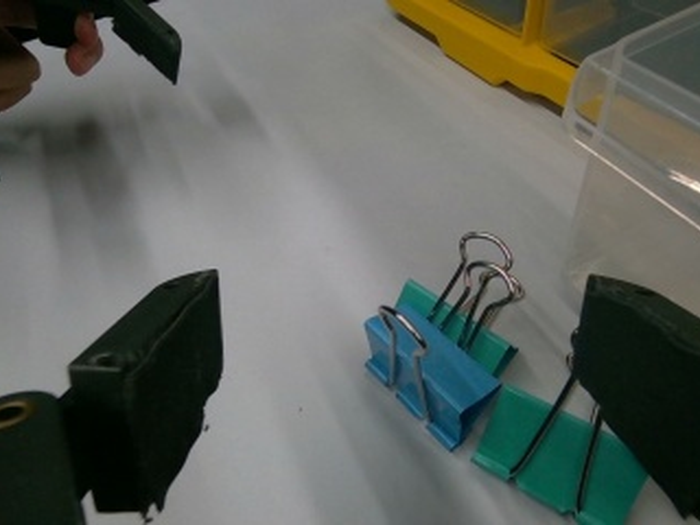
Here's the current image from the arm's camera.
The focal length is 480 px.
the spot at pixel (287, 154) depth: 25.8 cm
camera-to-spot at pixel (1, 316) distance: 21.2 cm
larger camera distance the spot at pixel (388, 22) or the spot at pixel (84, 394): the spot at pixel (388, 22)
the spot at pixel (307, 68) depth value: 31.3 cm
